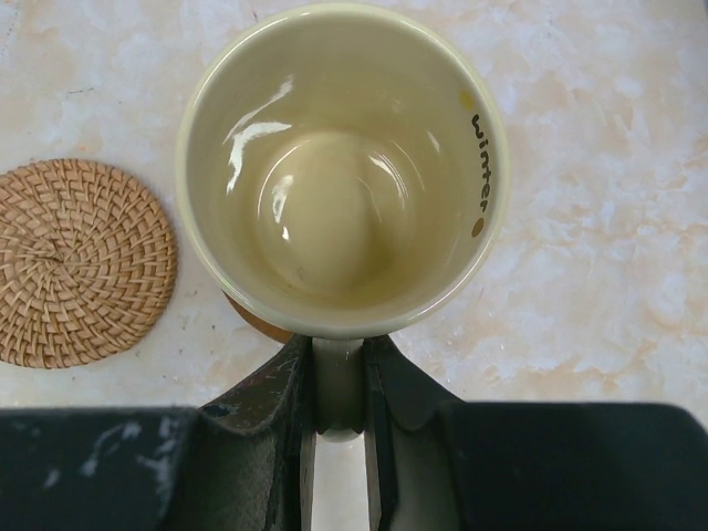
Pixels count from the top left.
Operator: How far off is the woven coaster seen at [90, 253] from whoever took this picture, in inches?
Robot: About 7.7 inches from the camera.
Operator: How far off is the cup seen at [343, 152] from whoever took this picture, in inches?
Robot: About 5.4 inches from the camera.
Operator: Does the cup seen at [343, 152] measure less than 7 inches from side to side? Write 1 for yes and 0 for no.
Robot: 1
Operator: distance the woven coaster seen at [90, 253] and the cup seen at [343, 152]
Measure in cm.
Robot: They're about 13.4 centimeters apart.
